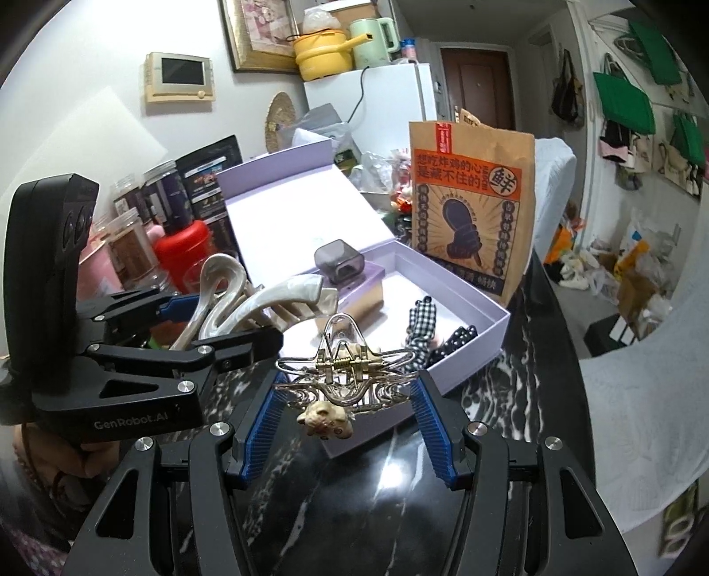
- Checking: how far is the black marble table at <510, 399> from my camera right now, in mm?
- The camera is 232 mm from the black marble table at <510, 399>.
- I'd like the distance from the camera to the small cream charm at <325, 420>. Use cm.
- Maybe 9.9 cm.
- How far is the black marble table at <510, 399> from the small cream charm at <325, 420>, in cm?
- Roughly 22.6 cm in a straight line.
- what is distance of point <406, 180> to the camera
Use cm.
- Looks like 64.8 cm.
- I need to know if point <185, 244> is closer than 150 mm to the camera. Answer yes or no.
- No.
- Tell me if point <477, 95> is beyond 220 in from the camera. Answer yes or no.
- No.
